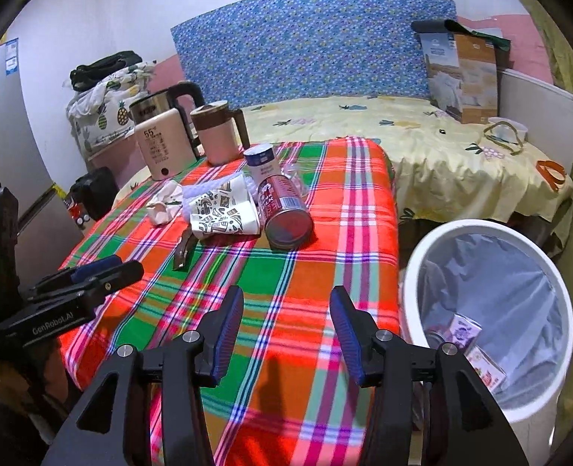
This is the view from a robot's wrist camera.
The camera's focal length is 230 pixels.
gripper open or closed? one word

Open

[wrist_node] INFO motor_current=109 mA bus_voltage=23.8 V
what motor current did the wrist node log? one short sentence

The wrist node logged a motor current of 109 mA.

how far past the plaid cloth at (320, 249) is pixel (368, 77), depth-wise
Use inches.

35.4 inches

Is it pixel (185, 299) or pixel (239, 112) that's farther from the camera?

Pixel (239, 112)

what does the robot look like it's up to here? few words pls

tabletop pick and place

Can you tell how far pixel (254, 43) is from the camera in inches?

42.8 inches

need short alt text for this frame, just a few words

Robot gripper over a cluttered plaid-covered table

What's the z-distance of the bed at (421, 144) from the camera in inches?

23.3 inches

